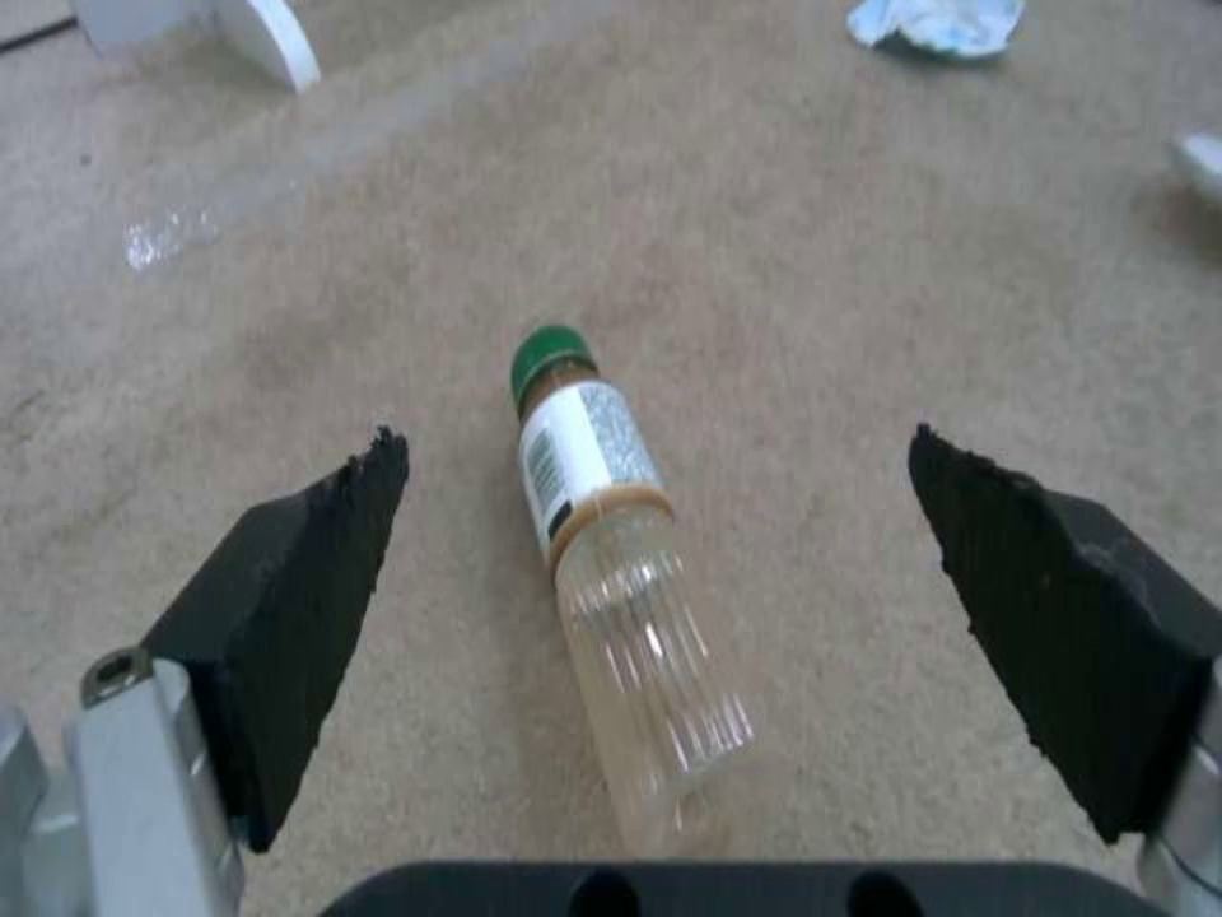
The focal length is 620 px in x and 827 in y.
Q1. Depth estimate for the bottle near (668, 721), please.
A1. 20.3 cm

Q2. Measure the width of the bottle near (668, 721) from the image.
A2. 4.6 cm

